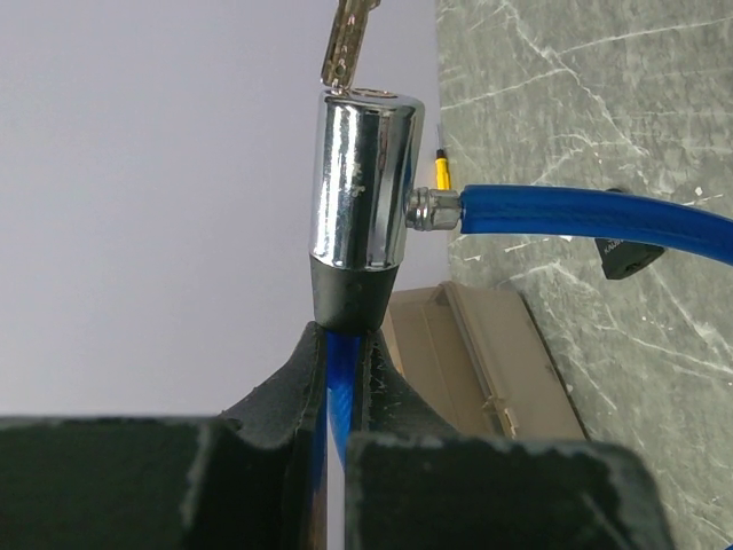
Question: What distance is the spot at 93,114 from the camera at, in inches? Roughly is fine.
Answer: 27 in

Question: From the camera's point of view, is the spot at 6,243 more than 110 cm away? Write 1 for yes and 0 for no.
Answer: 0

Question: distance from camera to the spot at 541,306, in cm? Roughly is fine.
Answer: 62 cm

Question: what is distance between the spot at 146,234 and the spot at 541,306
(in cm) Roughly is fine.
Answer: 54 cm

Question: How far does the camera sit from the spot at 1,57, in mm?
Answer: 647 mm

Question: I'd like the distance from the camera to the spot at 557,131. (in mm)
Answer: 593 mm

